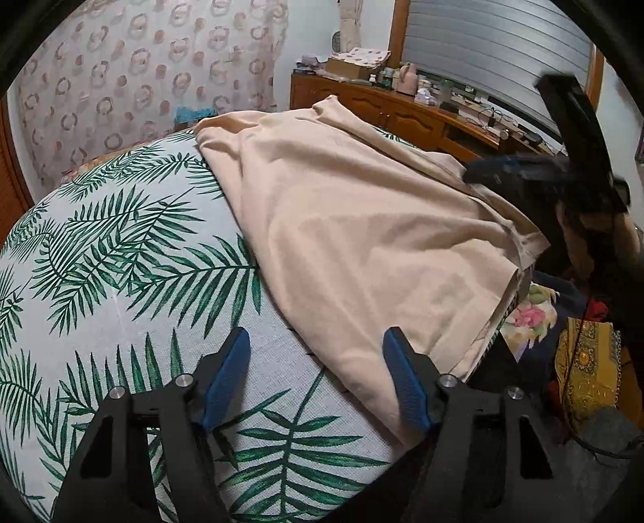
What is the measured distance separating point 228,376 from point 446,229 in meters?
0.17

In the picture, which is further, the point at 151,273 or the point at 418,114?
the point at 418,114

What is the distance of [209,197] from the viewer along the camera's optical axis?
198 millimetres

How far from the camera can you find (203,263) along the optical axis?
5.94 inches

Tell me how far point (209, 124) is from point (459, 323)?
0.33 metres

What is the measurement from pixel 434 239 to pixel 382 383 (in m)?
0.11

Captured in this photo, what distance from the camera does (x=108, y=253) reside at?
147 mm

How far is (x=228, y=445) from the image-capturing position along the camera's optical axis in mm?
86

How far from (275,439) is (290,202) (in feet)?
0.49

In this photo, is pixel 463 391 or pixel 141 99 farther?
pixel 141 99

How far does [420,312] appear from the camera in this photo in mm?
129

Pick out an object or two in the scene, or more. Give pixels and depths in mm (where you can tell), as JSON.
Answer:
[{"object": "wooden dresser", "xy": [402, 112], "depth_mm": 1112}, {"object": "palm-leaf bedspread", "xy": [100, 262]}, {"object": "beige garment", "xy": [362, 241], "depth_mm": 155}]

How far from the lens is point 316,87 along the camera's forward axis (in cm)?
152.9

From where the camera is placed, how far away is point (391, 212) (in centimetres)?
16.7

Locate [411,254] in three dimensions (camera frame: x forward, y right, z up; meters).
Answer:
(0.155, 0.062, 0.011)

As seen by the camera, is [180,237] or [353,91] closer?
[180,237]

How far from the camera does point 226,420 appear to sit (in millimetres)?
95

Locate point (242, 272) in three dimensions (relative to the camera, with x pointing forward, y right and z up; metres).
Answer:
(0.149, -0.045, -0.001)
